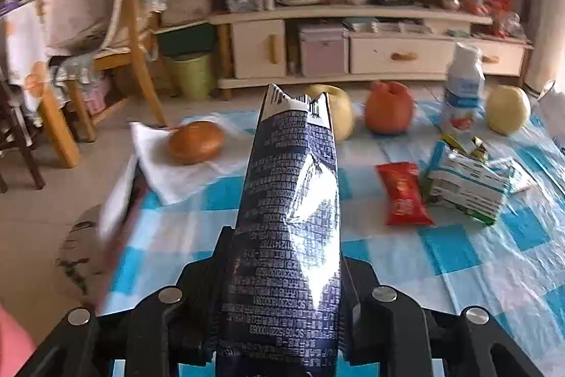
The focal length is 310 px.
The gripper's maximum opening is 33 mm. Is the brown bun too wide to go between the fingers?

Yes

For the red snack wrapper to end up at the brown bun, does it shift right or left?

Left

